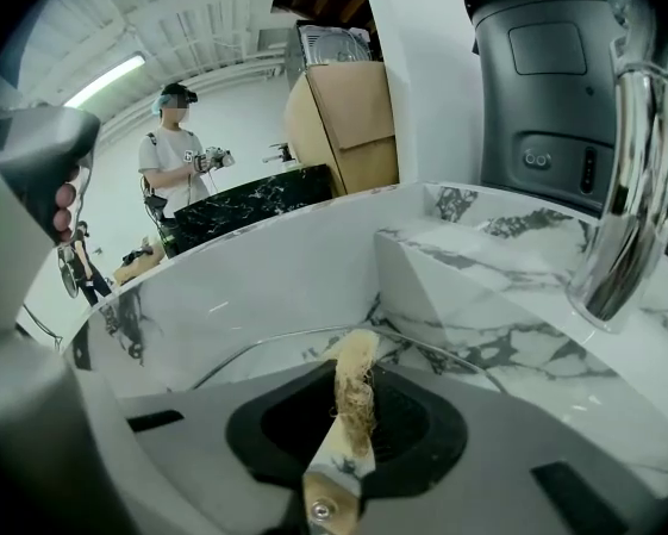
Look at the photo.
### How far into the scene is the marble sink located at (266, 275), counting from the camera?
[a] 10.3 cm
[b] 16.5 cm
[b]

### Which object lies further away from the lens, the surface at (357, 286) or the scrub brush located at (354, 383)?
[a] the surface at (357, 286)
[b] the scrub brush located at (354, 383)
[a]

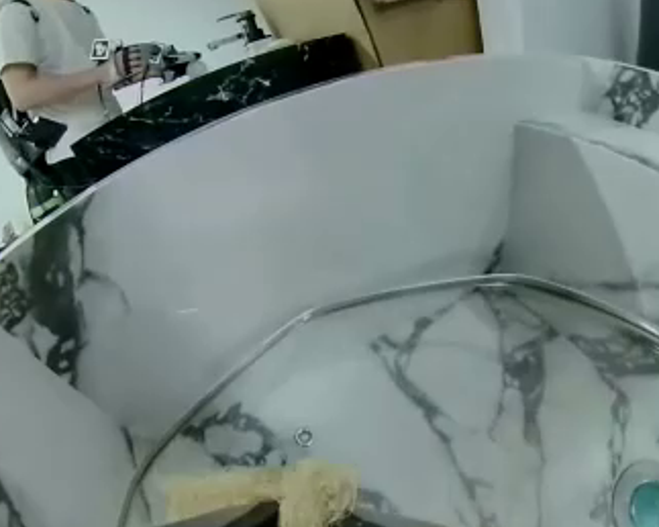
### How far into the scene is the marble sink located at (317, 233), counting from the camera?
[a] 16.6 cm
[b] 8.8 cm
[a]

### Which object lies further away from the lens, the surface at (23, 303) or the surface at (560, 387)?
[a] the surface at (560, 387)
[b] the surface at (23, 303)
[a]

